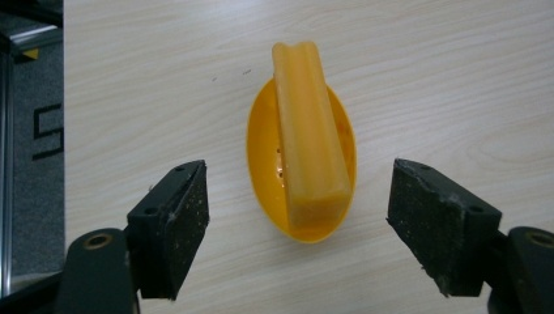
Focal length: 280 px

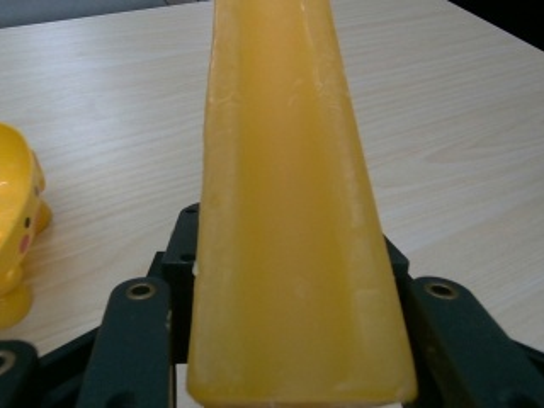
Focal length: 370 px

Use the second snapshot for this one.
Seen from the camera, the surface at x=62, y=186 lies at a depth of 9.8 inches.
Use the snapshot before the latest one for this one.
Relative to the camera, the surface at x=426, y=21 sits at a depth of 11.5 inches.
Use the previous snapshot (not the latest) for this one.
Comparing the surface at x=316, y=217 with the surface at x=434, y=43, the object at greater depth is the surface at x=434, y=43.
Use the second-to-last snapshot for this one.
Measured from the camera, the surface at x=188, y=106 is 10.7 inches away.
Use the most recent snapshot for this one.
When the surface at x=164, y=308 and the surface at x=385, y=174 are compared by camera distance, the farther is the surface at x=385, y=174.
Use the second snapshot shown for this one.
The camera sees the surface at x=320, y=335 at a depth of 2.5 inches.
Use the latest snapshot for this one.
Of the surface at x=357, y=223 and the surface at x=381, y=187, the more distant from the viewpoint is the surface at x=381, y=187.
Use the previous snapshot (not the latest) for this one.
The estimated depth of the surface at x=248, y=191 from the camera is 9.6 inches.
